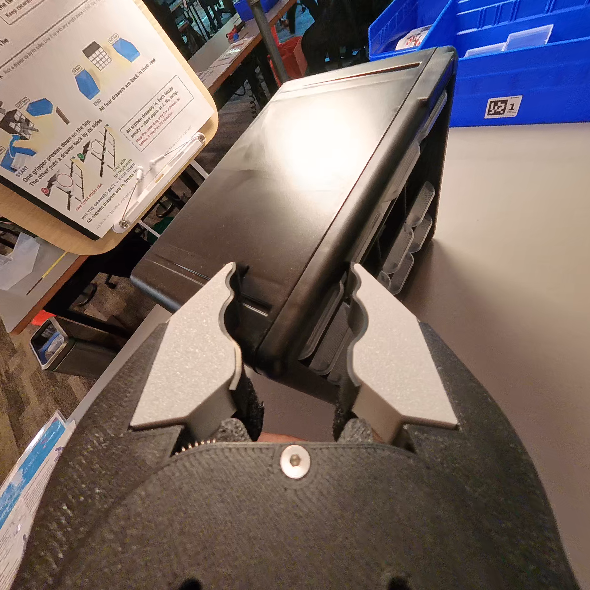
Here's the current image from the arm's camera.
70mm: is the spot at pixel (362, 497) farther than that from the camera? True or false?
false
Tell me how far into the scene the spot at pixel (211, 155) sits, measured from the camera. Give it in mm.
2779
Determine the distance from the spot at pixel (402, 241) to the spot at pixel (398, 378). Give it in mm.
210
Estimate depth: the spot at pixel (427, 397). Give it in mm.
67
